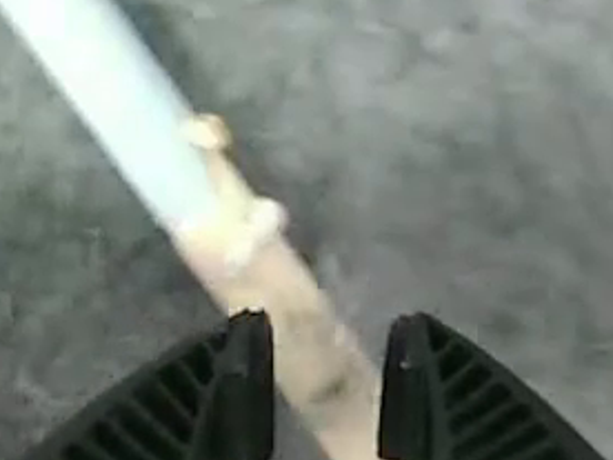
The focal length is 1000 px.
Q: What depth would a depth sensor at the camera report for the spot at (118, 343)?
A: 14.2 centimeters
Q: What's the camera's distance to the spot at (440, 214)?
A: 13.5 centimeters
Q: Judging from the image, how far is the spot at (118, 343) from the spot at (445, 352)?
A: 4.8 centimeters
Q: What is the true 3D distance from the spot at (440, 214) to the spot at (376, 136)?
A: 1.4 centimeters
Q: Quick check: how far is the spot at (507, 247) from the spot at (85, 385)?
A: 6.2 centimeters
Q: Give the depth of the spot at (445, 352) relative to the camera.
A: 11.9 centimeters
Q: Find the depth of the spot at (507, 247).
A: 13.5 centimeters
